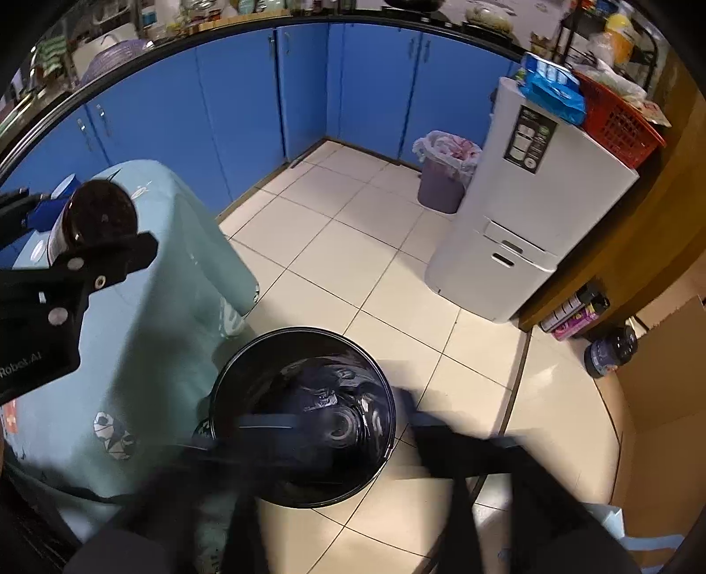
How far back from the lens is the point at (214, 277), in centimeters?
38.4

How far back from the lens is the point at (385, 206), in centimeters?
113.3

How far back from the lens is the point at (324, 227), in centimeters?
104.6

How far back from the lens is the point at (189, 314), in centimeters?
26.4

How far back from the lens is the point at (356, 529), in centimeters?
53.8

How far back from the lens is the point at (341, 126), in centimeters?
126.8

